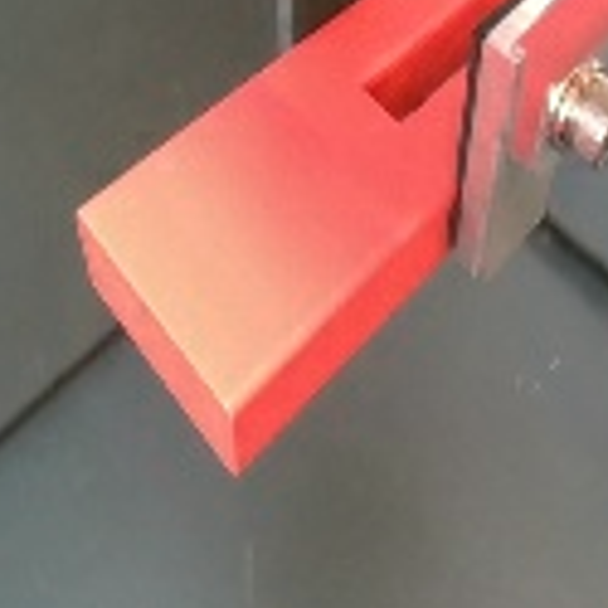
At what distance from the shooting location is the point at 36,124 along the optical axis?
288mm

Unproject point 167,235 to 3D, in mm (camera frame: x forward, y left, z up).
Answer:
(125, 22, 8)

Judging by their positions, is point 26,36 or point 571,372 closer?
point 26,36

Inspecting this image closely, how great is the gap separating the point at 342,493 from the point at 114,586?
3.35 inches

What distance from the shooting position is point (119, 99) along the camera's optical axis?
0.303 meters

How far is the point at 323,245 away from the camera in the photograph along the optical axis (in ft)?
0.411

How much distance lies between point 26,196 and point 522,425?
0.662 feet

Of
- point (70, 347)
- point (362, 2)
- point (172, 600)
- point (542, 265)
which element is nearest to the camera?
point (362, 2)

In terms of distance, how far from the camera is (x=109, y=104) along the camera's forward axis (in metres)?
0.301

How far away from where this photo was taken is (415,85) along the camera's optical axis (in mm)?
156

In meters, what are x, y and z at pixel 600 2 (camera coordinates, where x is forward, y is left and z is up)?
(0.111, -0.045, 0.034)

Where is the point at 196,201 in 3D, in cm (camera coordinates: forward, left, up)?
(12.9, 1.8, 1.3)

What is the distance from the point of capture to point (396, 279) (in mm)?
129

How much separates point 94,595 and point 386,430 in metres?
0.116

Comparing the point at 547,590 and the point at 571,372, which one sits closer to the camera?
the point at 547,590

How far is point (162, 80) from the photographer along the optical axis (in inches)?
12.28

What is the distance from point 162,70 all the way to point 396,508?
6.30 inches

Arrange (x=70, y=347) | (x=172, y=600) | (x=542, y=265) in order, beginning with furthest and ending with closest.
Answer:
(x=542, y=265) → (x=70, y=347) → (x=172, y=600)

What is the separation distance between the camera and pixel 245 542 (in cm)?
27.9

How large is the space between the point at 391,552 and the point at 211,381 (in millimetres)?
182

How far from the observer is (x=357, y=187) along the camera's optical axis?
0.433 ft

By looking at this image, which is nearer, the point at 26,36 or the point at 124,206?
the point at 124,206

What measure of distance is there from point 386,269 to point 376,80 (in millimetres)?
36
